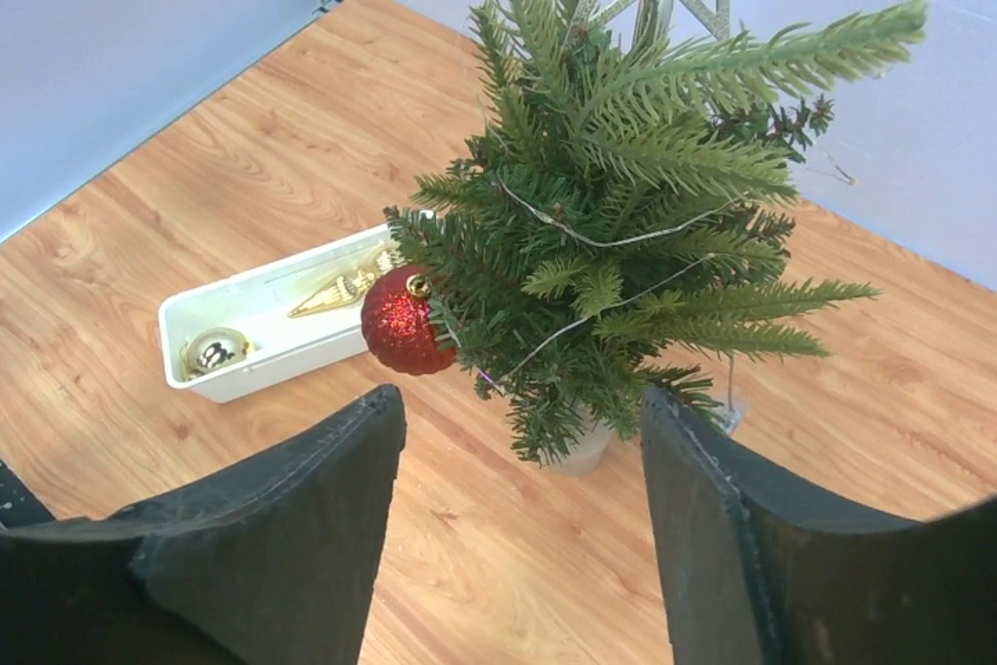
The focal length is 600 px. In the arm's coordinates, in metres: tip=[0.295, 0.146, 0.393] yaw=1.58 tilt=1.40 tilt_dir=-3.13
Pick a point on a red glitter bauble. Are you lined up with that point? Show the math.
Red glitter bauble: pixel (398, 329)
Going straight down, the gripper lands at: (537, 587)
Offset right in the picture: about -0.064 m
Offset up in the picture: about 0.085 m
Picture right, in the arm's axes = (cos(yaw), sin(yaw)) = (cos(1.58), sin(1.58)) = (-0.009, 1.000)
Picture up, in the arm's axes = (-sin(yaw), cos(yaw)) = (-1.000, -0.009)
Move = offset right * picture right + offset up * picture up = -0.064 * (-0.009, 1.000) + 0.085 * (-1.000, -0.009) = (-0.084, -0.065) m
Goal = tip + move = (0.295, 0.146) + (-0.084, -0.065) = (0.211, 0.081) m
Length of the move = sqrt((-0.084)^2 + (-0.065)^2) = 0.106 m
Lined up (within 0.02 m)? 0.106 >= 0.02, so no
